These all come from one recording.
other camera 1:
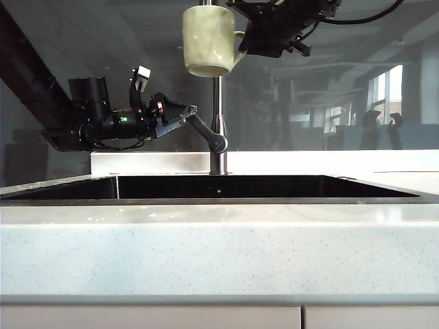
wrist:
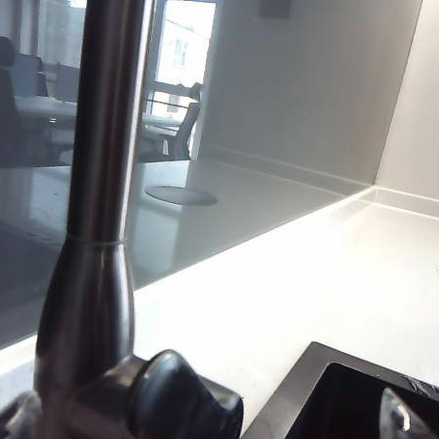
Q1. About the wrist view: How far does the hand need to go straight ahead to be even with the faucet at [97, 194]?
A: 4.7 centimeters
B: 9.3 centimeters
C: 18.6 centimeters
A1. B: 9.3 centimeters

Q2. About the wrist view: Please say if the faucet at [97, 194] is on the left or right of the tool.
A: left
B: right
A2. A: left

